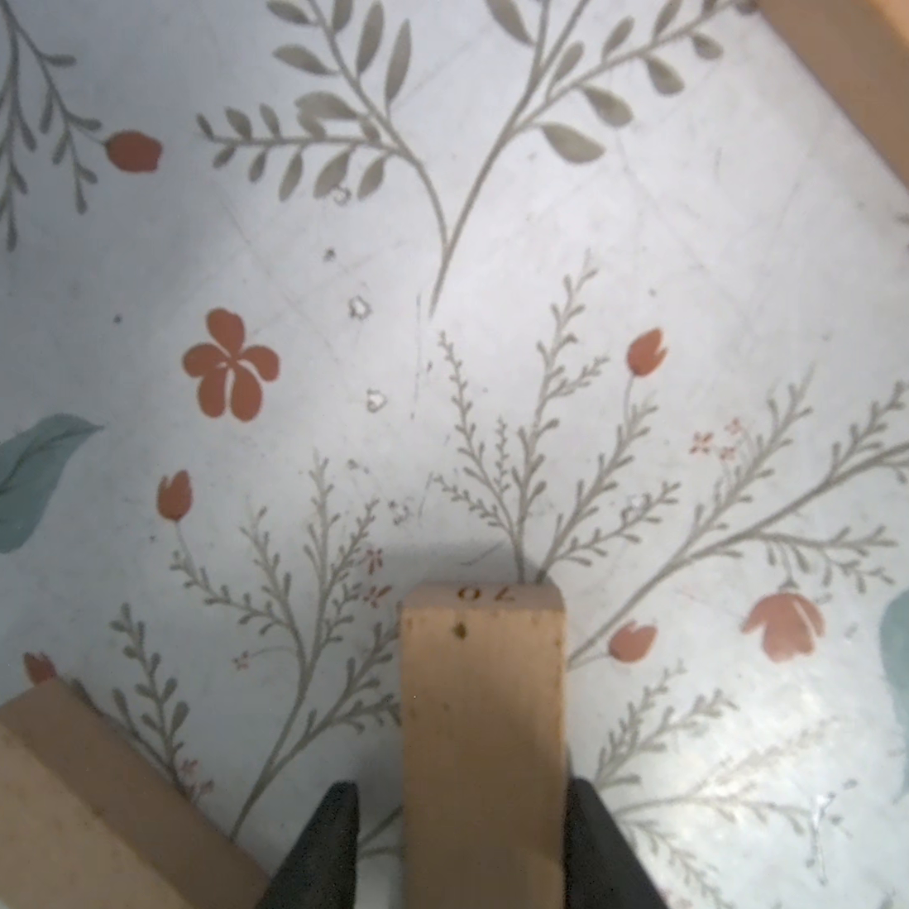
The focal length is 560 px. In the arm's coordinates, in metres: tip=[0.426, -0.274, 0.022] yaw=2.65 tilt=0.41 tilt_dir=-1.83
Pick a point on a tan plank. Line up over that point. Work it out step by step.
Tan plank: pixel (482, 775)
Where the gripper would land: (454, 808)
Gap right in the image ~ 0.006 m
Gap up in the image ~ 0.012 m
Image right, in the arm's axes = (cos(yaw), sin(yaw)) = (cos(2.65), sin(2.65)) = (-0.882, 0.472)
Image up, in the arm's axes = (-sin(yaw), cos(yaw)) = (-0.472, -0.882)
Move = gap right * image right + gap up * image up = 0.006 * (-0.882, 0.472) + 0.012 * (-0.472, -0.882) = (-0.011, -0.008) m
New position = tip + move = (0.426, -0.274) + (-0.011, -0.008) = (0.415, -0.282) m
Length of the move = sqrt((-0.011)**2 + (-0.008)**2) = 0.014 m
Lined up before the move (within 0.02 m)? 0.014 < 0.02, so yes
